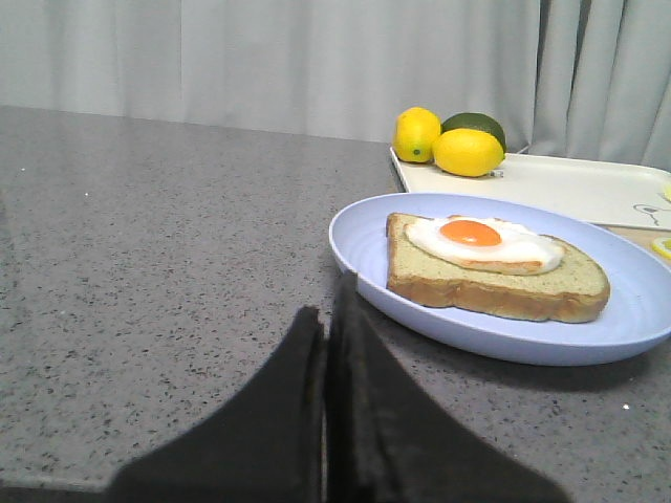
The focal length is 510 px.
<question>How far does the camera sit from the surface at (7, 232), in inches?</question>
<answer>About 14.6in.</answer>
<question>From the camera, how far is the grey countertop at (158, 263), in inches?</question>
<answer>About 13.7in.</answer>
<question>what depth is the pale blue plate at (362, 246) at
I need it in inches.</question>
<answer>About 14.8in.</answer>
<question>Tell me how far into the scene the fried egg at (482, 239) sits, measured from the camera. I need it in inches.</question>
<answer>About 13.5in.</answer>
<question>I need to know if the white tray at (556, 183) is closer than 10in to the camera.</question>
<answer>No.</answer>
